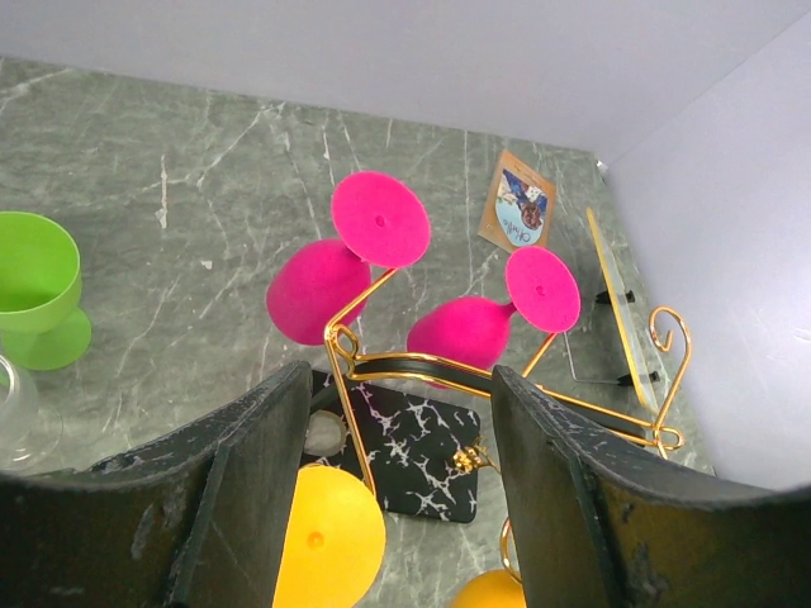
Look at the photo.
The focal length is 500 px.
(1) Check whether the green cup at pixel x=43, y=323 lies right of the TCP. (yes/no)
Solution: no
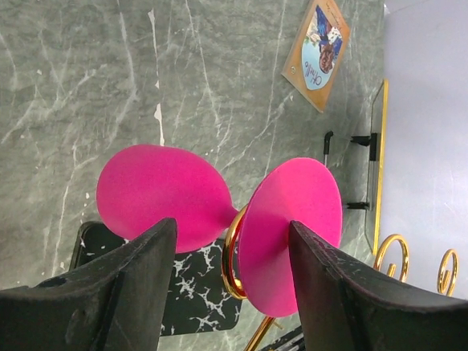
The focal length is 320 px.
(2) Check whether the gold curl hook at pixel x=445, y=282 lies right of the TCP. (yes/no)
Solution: yes
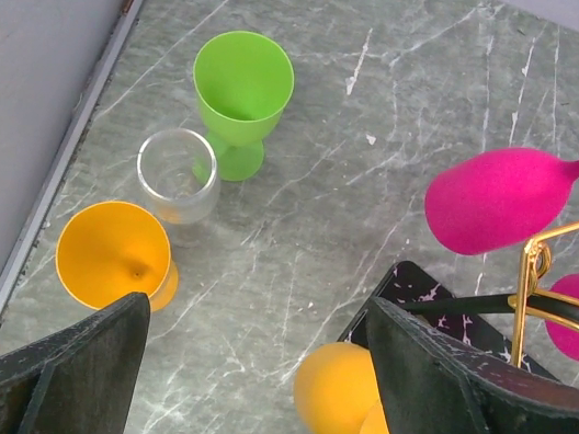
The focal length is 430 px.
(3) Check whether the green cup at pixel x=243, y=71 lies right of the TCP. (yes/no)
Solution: no
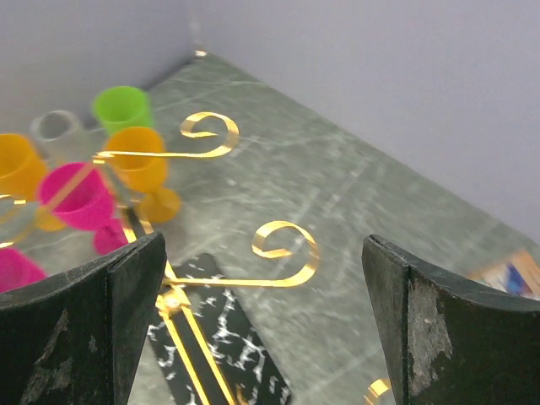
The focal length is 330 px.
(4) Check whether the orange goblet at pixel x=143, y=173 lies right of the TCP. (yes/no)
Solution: no
